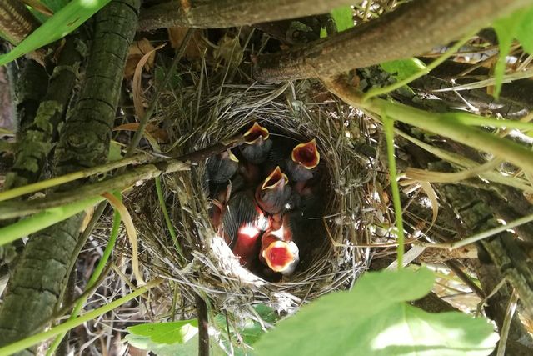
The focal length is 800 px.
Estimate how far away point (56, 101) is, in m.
0.338
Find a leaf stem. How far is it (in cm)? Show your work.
Location: (394, 188)
Edges: (384, 114), (402, 268)
Size in the image = sqrt((402 - 384)^2 + (268 - 114)^2) = 155 px
Real size ≈ 5.7 cm
Depth = focal length * real size / size in the image = 800 * 5.7 / 155 = 29.4 cm
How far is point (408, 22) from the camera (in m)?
0.238
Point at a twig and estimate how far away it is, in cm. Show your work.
Location: (157, 95)
Edges: (127, 155), (191, 28)
Size in the image = sqrt((191 - 127)^2 + (155 - 28)^2) = 142 px
Real size ≈ 6.3 cm
Depth = focal length * real size / size in the image = 800 * 6.3 / 142 = 35.5 cm
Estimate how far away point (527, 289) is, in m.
0.309
